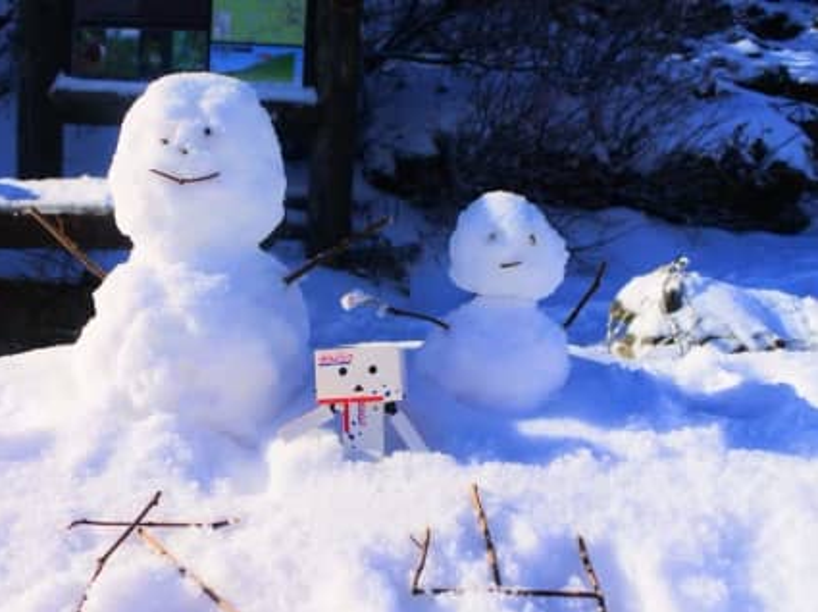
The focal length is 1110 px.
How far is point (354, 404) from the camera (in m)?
0.739
